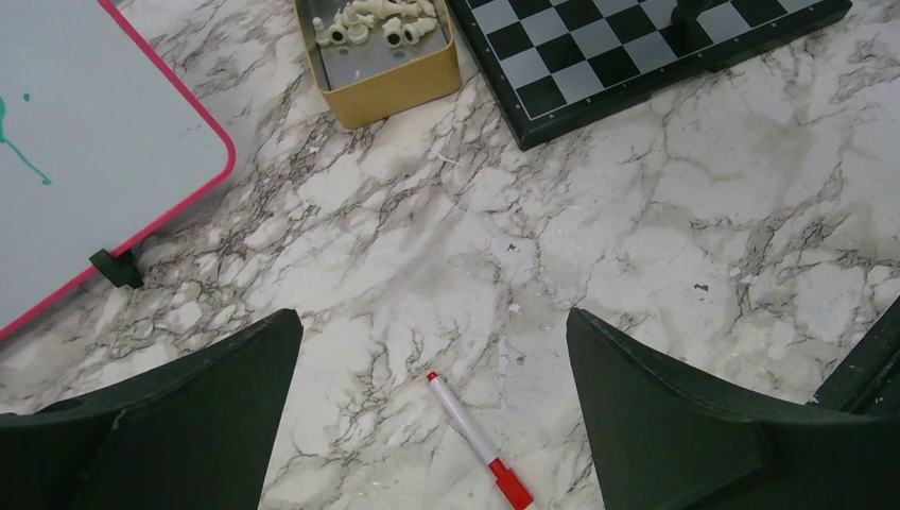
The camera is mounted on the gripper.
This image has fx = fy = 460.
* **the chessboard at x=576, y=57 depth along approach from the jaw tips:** 29 centimeters
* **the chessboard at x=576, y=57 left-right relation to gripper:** right
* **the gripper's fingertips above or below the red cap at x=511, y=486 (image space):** above
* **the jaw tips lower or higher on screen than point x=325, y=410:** higher
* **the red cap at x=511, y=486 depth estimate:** 29 centimeters
